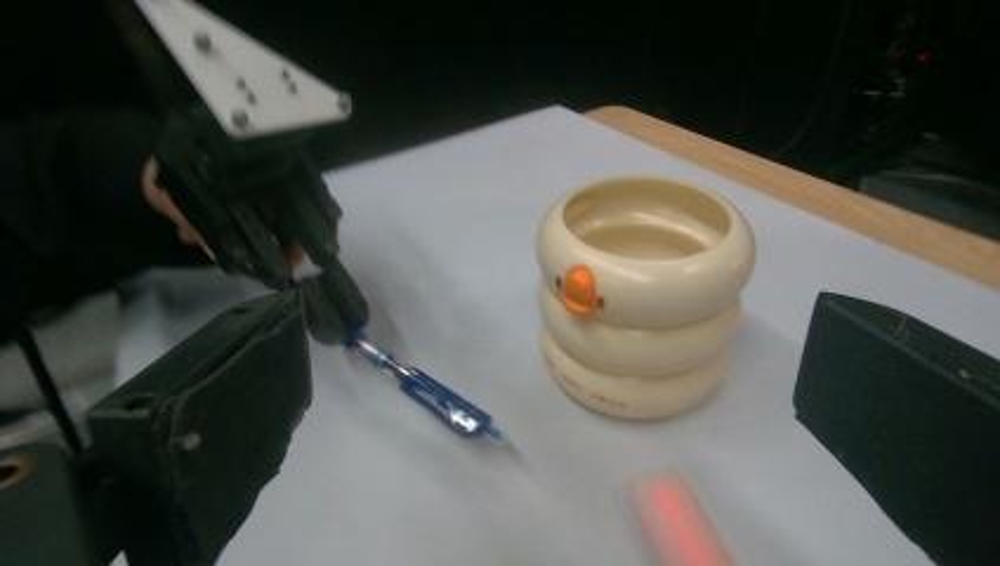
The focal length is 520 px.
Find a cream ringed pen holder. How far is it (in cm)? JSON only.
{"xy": [645, 246], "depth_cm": 29.6}
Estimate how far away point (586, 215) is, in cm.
28.2
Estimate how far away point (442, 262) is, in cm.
39.9
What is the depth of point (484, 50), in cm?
102.0
